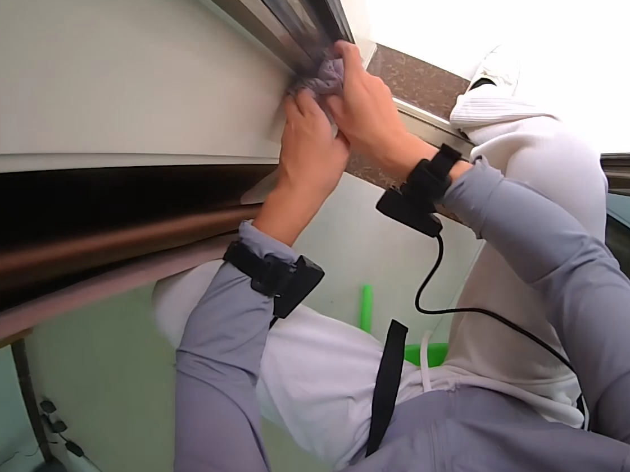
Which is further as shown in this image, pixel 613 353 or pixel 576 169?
pixel 576 169

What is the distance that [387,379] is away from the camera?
41.4 cm

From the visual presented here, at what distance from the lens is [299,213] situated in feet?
1.069

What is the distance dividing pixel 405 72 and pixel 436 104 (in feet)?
0.318

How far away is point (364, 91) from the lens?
305 millimetres

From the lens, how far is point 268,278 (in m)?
0.322

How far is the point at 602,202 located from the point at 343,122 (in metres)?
0.285

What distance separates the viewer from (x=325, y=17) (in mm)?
265

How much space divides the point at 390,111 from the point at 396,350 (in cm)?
32.8

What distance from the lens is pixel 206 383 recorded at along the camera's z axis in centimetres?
28.1

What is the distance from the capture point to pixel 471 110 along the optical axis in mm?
504

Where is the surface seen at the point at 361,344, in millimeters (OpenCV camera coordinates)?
(61, 148, 451)

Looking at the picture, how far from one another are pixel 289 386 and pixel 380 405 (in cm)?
11.7

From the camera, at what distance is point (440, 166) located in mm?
286

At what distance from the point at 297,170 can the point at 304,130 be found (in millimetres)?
40

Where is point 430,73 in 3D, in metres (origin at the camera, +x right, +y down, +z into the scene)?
(0.246, -0.345, 0.651)

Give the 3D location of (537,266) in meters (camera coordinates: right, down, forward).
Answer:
(0.187, 0.031, 0.248)

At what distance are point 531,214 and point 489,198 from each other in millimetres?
40

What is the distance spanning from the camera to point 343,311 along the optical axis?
79.1 cm
